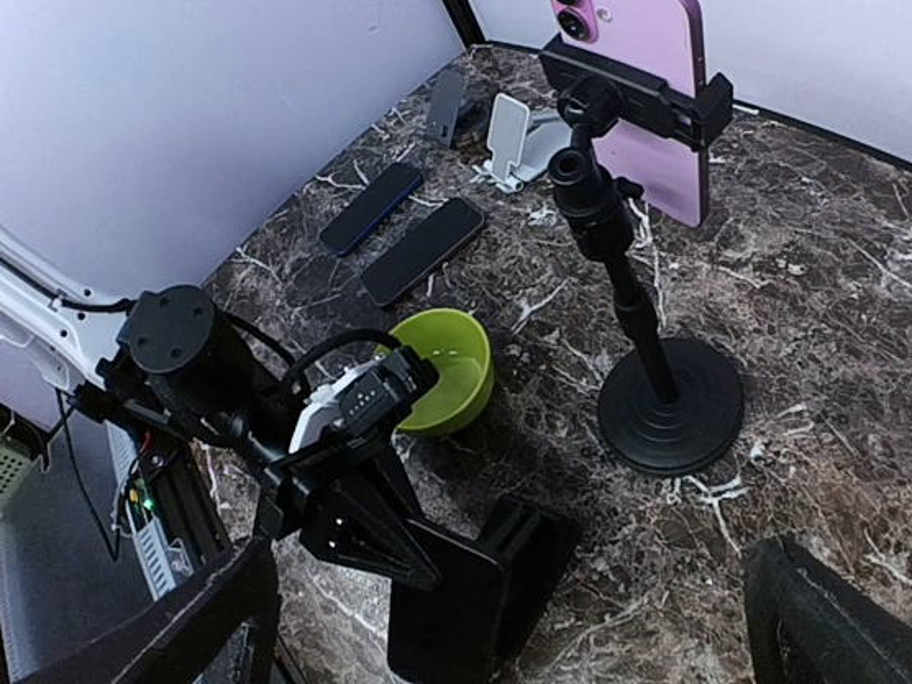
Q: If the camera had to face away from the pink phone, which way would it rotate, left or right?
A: Left.
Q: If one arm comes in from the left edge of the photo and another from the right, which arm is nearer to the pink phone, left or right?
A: Right.
